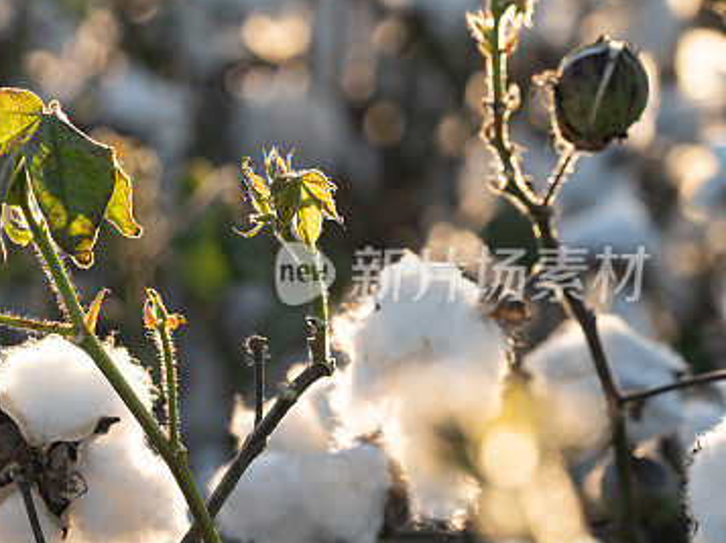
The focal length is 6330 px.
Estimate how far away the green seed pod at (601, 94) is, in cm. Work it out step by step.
Opposite edges: (602, 37), (602, 150)
Real span ~ 3.7 cm
Span in pixels = 150 - 37 = 113 px
Depth = focal length * real span / span in pixels = 6330 * 3.7 / 113 = 207.3 cm
